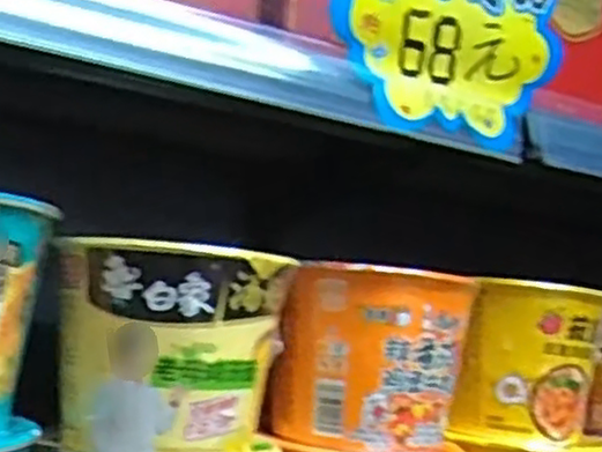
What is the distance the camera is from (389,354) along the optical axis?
47.6cm

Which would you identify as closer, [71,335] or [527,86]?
[71,335]

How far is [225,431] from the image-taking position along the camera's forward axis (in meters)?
0.415

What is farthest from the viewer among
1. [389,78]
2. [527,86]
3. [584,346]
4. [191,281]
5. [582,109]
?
[582,109]

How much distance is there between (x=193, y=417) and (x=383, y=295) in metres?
0.133

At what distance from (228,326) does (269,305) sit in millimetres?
31

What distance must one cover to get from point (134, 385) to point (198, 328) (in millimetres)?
41

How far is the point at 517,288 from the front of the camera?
55.5cm

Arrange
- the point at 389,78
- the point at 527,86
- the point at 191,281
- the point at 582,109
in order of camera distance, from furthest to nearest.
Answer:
the point at 582,109
the point at 527,86
the point at 389,78
the point at 191,281

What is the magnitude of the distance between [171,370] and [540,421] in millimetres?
280

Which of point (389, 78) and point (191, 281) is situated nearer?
point (191, 281)

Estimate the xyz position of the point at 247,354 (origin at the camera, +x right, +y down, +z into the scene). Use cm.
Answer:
(-2.7, 6.5, 42.2)

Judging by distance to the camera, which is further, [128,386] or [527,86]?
[527,86]

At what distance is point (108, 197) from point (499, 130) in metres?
0.401

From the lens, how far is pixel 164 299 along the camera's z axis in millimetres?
396

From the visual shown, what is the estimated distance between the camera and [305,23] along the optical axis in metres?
0.509

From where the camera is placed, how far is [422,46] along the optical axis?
46.6 centimetres

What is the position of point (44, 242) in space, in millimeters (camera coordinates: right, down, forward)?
(-127, 8, 413)

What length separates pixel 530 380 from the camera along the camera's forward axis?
0.559 metres

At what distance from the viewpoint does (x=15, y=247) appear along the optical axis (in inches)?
14.90

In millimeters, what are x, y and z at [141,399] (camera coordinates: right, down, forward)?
(-77, 83, 398)

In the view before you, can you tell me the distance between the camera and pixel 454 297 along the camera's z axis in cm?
49.5

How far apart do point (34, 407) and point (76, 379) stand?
0.179ft
